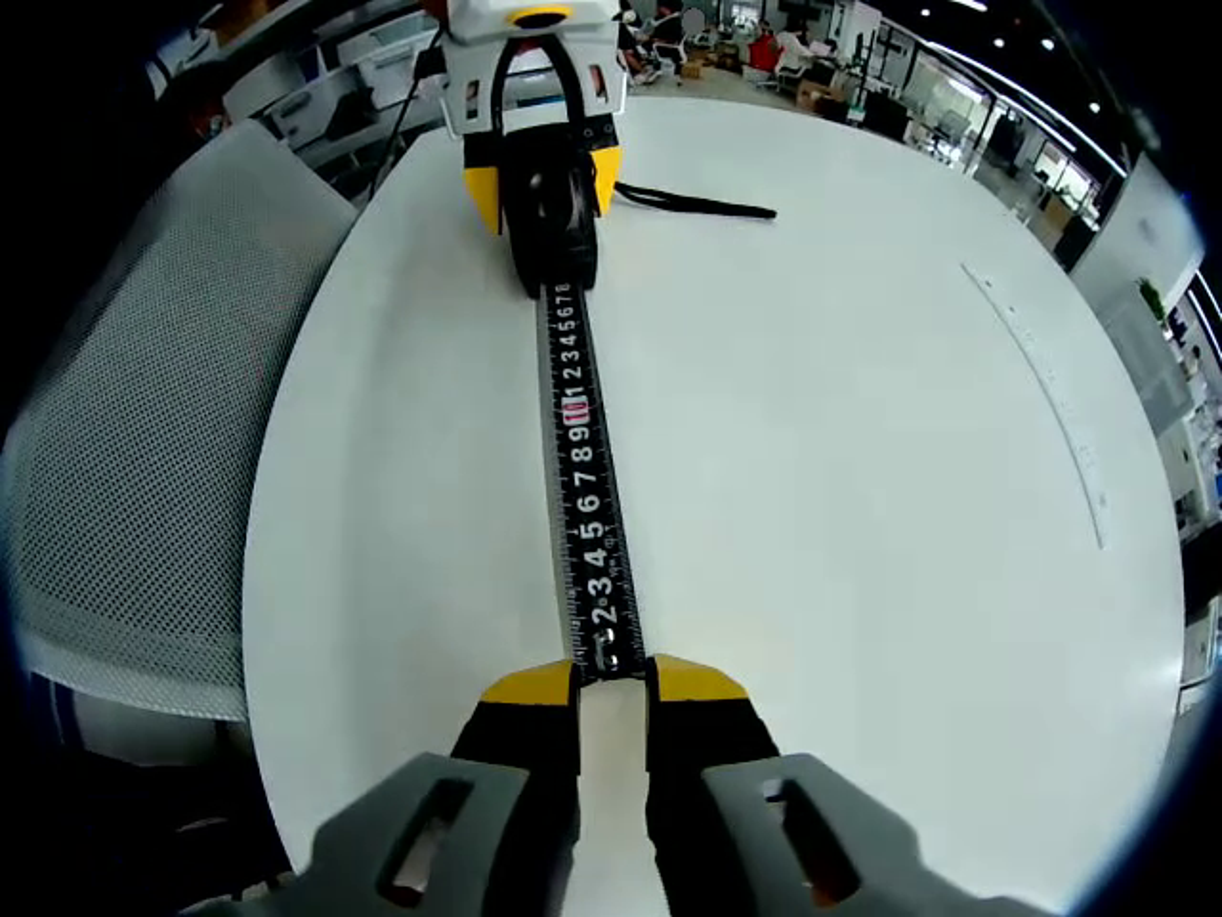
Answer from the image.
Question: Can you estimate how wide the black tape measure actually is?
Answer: about 0.9 inches

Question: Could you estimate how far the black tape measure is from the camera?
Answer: about 5.5 inches

